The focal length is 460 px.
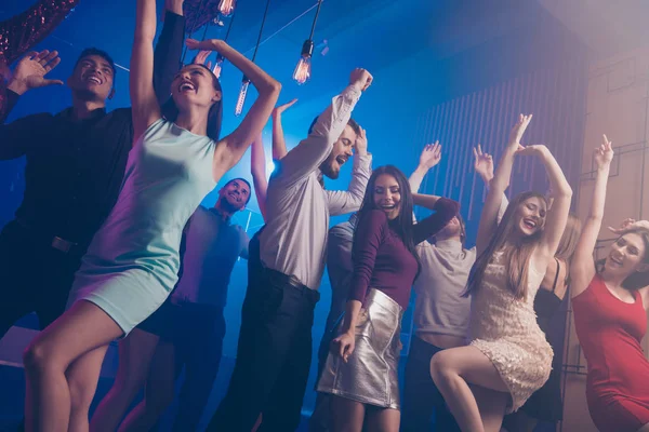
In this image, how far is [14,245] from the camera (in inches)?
61.7

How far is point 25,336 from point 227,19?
3484 mm

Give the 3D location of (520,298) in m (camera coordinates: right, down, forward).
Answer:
(0.88, 0.37, 2.07)

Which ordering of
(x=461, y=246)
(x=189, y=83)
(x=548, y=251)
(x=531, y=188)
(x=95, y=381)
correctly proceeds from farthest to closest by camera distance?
(x=531, y=188) > (x=461, y=246) > (x=548, y=251) > (x=189, y=83) > (x=95, y=381)

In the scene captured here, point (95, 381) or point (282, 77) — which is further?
point (282, 77)

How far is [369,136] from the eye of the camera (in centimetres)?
592

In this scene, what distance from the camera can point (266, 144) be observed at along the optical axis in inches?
267

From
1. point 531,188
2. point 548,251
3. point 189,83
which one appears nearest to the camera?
point 189,83

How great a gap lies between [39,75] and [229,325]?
12.1 ft

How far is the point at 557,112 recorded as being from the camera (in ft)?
12.1

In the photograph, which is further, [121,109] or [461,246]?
[461,246]

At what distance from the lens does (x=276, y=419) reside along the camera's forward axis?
1.69m

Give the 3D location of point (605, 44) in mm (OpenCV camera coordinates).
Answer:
(2190, -1338, 3586)

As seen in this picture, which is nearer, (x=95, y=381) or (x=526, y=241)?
(x=95, y=381)

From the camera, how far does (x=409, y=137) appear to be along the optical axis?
17.6 feet

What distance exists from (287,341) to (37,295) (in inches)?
34.4

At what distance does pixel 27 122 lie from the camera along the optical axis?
1.82m

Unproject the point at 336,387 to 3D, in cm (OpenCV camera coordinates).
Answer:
(5, 63, 170)

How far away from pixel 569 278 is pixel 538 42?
7.37ft

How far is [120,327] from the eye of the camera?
4.11 ft

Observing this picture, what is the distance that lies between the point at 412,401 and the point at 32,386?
6.38 feet

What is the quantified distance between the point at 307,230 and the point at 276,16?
3.46m

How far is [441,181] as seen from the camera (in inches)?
173
